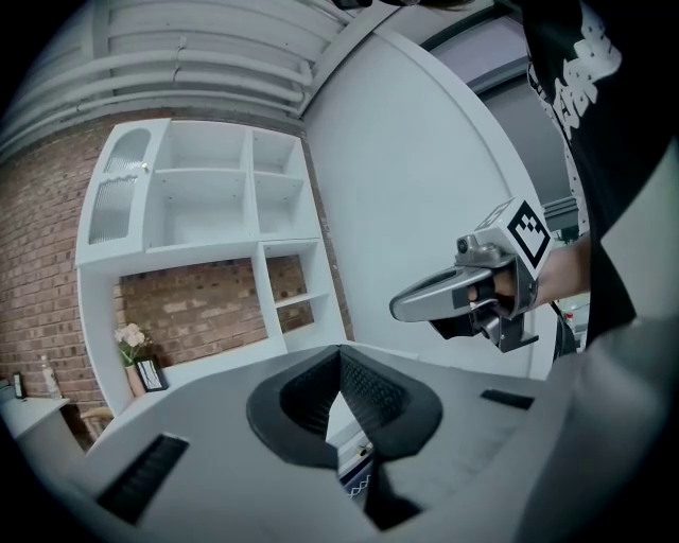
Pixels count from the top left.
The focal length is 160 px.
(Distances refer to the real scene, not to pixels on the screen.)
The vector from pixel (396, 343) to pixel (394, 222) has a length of 686mm.
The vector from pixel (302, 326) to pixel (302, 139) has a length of 1550mm.
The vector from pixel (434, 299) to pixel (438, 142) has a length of 759mm.
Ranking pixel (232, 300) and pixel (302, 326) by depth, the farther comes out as pixel (302, 326).
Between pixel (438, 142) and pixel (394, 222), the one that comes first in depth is pixel (438, 142).
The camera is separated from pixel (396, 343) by 856mm.
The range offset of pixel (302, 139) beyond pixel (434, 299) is 1068mm.
